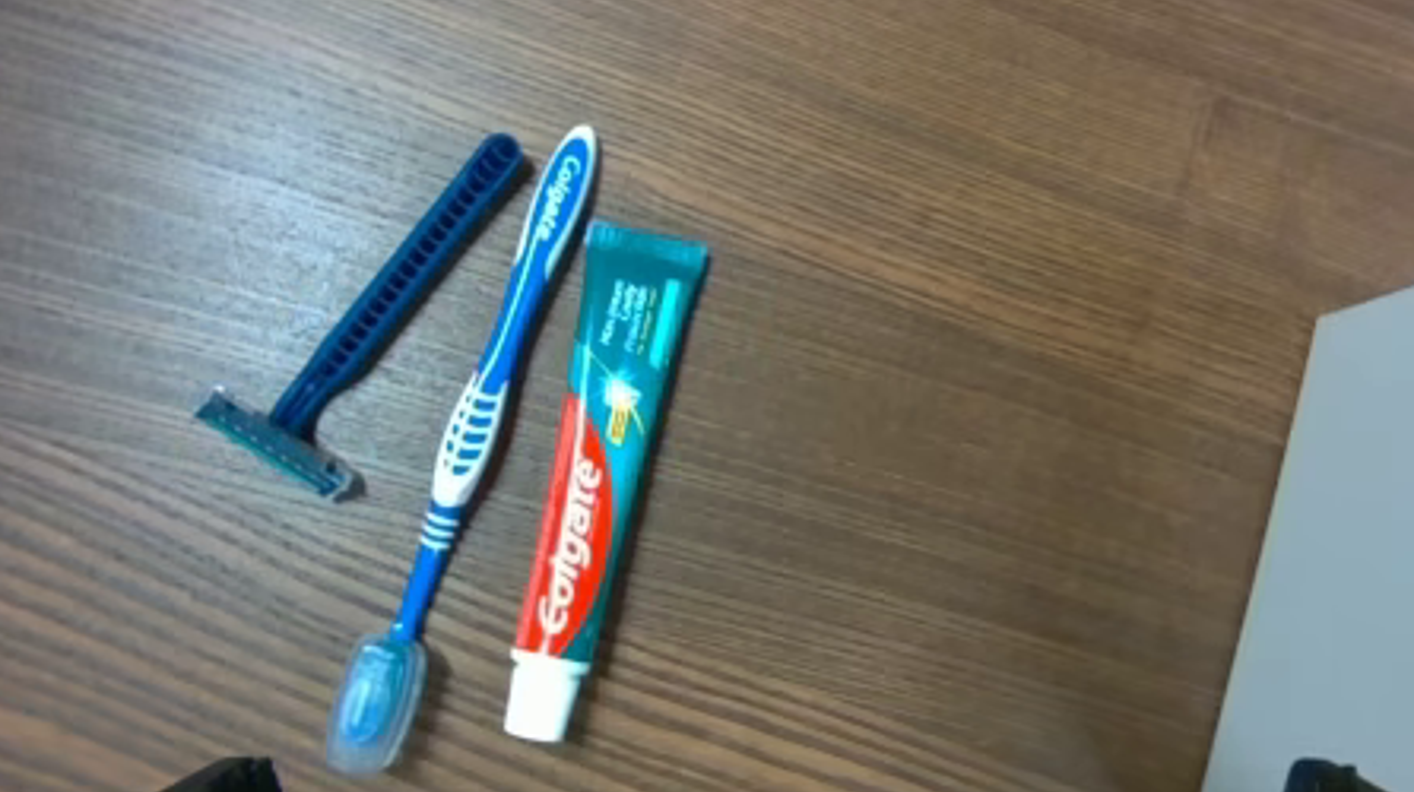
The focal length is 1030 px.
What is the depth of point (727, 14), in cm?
31.1
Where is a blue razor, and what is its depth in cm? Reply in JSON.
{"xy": [271, 432], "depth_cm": 27.1}
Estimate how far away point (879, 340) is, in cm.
30.8
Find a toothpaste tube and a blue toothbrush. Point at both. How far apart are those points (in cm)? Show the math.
Toothpaste tube: pixel (645, 267), depth ~ 29.5 cm
Blue toothbrush: pixel (385, 670), depth ~ 26.7 cm
Difference across the image ~ 12.7 cm
Depth difference = 29.5 - 26.7 = 2.8 cm
Straight-line distance = sqrt(difference across the image**2 + depth difference**2) = sqrt(12.7**2 + 2.8**2) = 13.0 cm
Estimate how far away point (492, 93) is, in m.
0.302
